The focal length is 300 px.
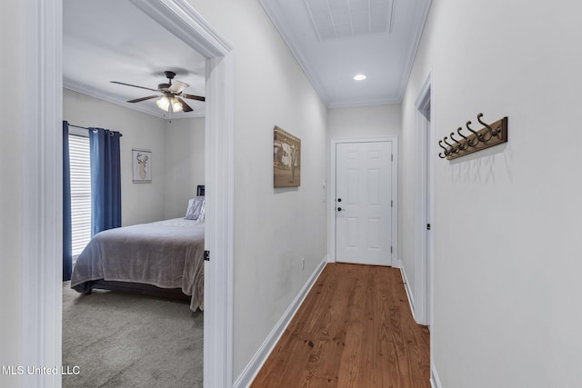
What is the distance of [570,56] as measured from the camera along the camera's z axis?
595 millimetres

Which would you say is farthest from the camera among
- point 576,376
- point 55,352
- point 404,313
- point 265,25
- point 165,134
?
point 165,134

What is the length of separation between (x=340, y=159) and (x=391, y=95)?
1.18 metres

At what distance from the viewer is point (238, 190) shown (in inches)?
71.5

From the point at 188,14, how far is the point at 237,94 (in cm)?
55

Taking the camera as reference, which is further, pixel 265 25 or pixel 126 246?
pixel 126 246

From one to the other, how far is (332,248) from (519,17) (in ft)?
14.0

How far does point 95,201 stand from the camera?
4457 millimetres

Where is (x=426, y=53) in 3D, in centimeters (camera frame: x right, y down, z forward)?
(102, -107, 227)

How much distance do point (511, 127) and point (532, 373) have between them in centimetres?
65

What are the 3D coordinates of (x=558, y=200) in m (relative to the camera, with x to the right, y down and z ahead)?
(0.57, 0.01, 0.64)

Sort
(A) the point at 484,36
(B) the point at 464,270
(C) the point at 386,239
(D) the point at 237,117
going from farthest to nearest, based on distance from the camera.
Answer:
(C) the point at 386,239, (D) the point at 237,117, (B) the point at 464,270, (A) the point at 484,36

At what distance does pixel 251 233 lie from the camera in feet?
6.55

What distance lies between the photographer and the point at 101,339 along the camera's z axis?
8.14 feet

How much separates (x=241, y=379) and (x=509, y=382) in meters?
1.45

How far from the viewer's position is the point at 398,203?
14.8ft

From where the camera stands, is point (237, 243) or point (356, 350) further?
point (356, 350)

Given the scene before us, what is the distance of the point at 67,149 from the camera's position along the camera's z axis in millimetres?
3990

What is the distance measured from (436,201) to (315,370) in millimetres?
1395

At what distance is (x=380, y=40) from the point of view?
9.18 ft

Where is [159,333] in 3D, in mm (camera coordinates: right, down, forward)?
(-1134, 1209, 2586)

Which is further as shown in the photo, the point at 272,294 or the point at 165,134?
the point at 165,134

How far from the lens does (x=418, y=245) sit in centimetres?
283
